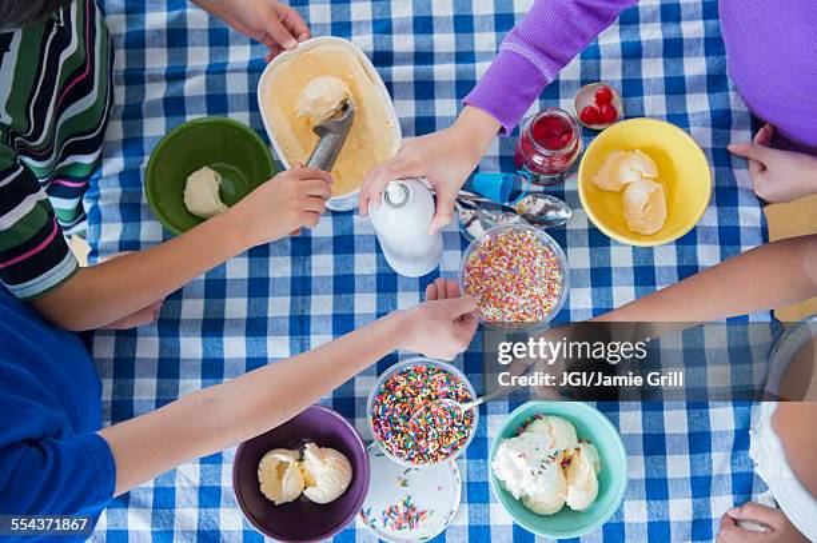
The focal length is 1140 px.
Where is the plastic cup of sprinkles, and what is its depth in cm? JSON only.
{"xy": [515, 276], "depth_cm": 123.2}
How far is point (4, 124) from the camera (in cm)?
111.5
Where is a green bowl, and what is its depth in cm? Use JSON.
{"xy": [198, 154], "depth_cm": 126.1}
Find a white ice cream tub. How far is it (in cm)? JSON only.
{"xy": [371, 74], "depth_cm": 123.2}
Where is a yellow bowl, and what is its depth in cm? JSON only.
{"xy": [670, 174], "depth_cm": 123.1}
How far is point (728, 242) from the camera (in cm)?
124.8
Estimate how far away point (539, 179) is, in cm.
124.7
